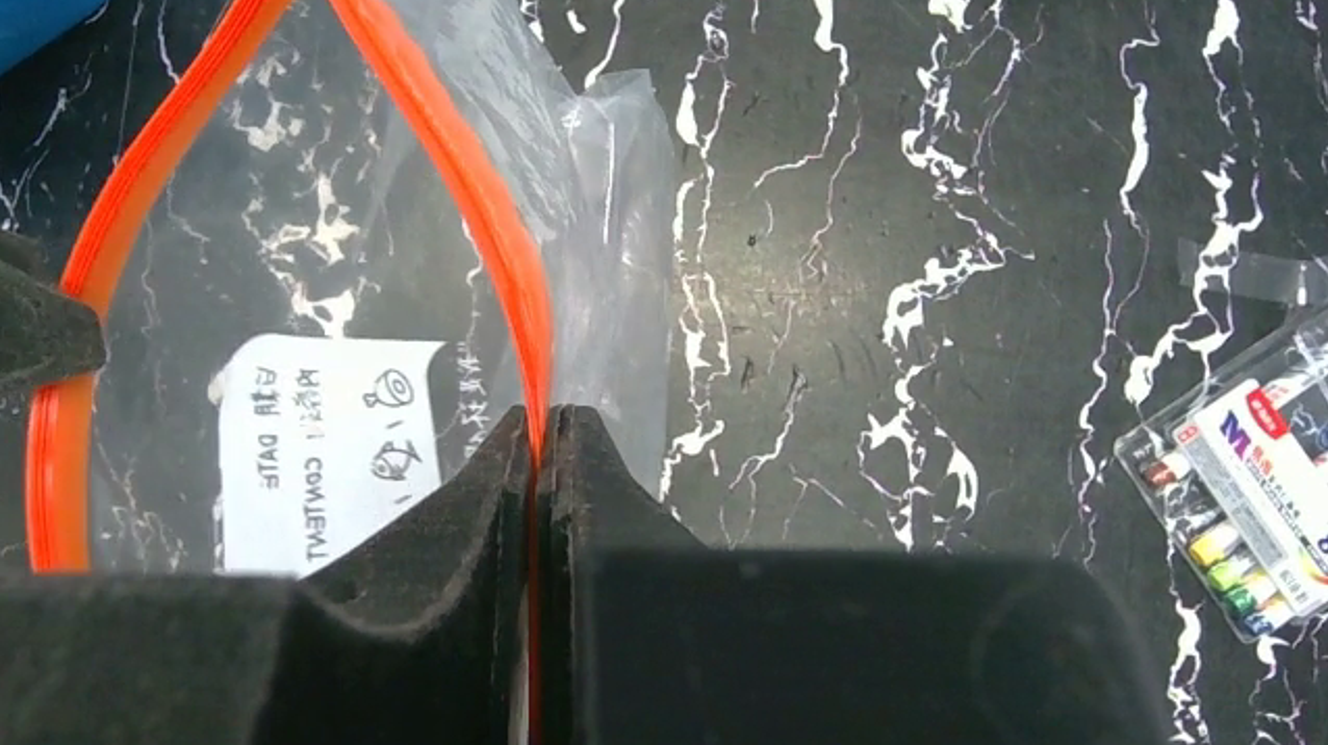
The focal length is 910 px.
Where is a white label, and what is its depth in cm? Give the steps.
Position in the image: (1310, 548)
Endpoints: (1236, 526), (1318, 469)
Size in the image = √((1318 - 1236)² + (526 - 469)²) = 100 px
Real size ≈ 4.2 cm
Depth = focal length × real size / size in the image = 910 × 4.2 / 100 = 38.2 cm
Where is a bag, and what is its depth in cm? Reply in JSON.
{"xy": [367, 269], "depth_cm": 38.2}
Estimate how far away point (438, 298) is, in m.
0.378
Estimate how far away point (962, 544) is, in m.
0.381
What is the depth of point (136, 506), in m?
0.378
